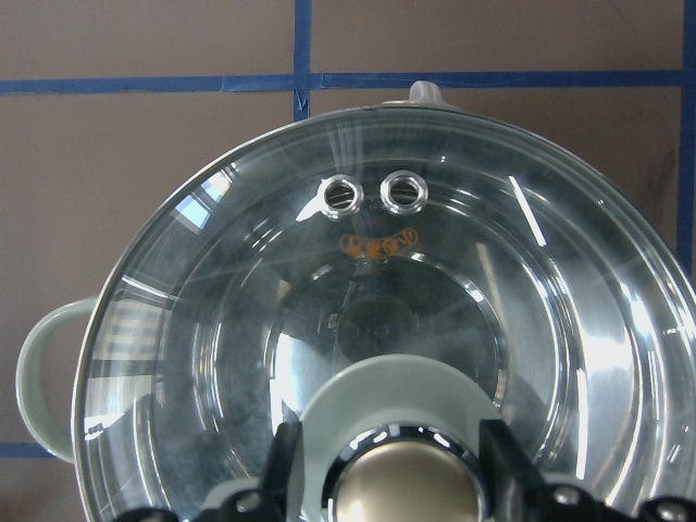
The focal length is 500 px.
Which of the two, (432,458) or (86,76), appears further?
(86,76)

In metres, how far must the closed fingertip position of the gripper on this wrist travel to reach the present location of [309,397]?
0.088

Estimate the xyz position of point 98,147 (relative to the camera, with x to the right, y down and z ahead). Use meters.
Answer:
(-0.165, -0.071, 0.322)

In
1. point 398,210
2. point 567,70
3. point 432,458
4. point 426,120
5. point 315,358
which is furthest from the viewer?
point 567,70

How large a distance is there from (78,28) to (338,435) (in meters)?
0.313

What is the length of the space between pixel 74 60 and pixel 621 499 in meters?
0.386

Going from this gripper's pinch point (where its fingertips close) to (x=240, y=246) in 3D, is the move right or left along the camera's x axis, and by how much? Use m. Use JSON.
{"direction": "left", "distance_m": 0.059}

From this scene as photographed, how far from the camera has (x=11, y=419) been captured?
33.3cm

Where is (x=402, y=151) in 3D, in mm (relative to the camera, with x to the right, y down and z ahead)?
(19, -41, 195)

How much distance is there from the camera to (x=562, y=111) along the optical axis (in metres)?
0.313

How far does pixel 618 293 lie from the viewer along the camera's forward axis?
0.197m

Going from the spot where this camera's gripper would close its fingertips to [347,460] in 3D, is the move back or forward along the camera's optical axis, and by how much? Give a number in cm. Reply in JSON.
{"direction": "back", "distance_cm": 2.4}

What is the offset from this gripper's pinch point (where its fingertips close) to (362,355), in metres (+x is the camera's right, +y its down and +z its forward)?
(-0.007, -0.014, 0.080)

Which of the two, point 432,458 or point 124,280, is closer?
point 432,458

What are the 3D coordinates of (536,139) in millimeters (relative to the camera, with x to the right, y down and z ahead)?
(66, -43, 182)

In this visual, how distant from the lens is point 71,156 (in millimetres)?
323

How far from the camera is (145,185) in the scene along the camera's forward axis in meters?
0.323

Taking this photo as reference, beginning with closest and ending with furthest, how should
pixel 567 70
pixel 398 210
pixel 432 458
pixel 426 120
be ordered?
pixel 432 458, pixel 426 120, pixel 398 210, pixel 567 70

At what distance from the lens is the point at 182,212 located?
0.622ft

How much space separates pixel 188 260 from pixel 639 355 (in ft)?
0.603

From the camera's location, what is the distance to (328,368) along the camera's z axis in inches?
9.53

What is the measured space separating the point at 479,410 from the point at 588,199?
8.9 centimetres

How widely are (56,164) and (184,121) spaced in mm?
89

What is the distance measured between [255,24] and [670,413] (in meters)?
0.304

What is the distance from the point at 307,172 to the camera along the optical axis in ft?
0.659

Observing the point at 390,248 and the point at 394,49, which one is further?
the point at 394,49

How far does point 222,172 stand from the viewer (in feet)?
0.615
